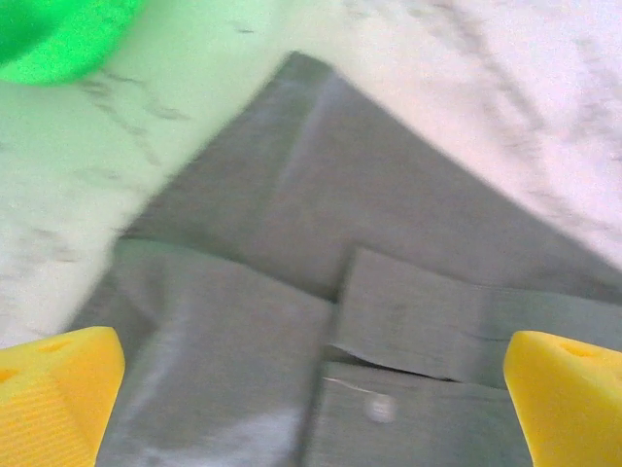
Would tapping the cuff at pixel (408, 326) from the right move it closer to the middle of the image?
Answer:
Yes.
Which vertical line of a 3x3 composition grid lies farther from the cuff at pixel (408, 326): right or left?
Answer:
Left.
